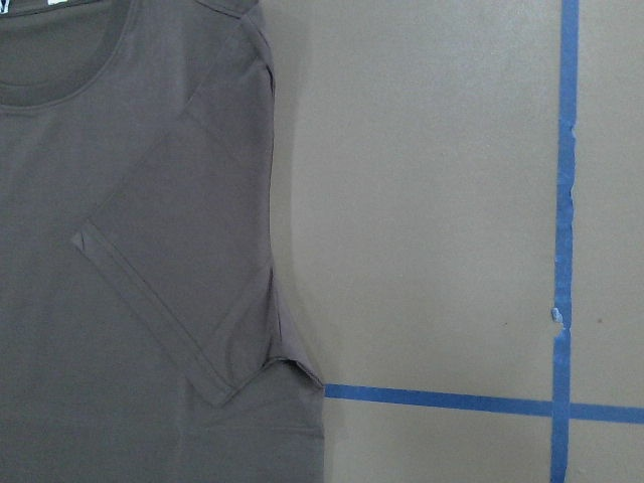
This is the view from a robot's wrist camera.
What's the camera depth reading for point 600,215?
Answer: Estimated at 28.6cm.
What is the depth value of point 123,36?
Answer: 35.9cm.
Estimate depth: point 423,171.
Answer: It's about 30.9cm away.
